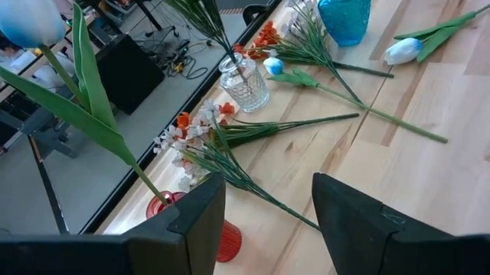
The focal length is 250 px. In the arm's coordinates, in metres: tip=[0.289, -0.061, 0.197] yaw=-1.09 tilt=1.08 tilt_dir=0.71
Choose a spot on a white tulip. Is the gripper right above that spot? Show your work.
White tulip: at (31, 22)
Spot straight below the gripper: (337, 274)
Error right in the picture ≈ -0.109 m
Error up in the picture ≈ 0.086 m
Picture right, in the arm's axes = (cos(yaw), sin(yaw)) = (cos(-1.09), sin(-1.09)) = (0.462, -0.887)
Picture up, in the arm's axes = (-sin(yaw), cos(yaw)) = (0.887, 0.462)
Move = error right × picture right + error up × picture up = -0.109 × (0.462, -0.887) + 0.086 × (0.887, 0.462) = (0.026, 0.136) m
New position = tip + move = (0.289, -0.061) + (0.026, 0.136) = (0.315, 0.075) m
Distance to move = √(0.026² + 0.136²) = 0.138 m
Lined up (within 0.02 m)? 0.138 ≥ 0.02, so no
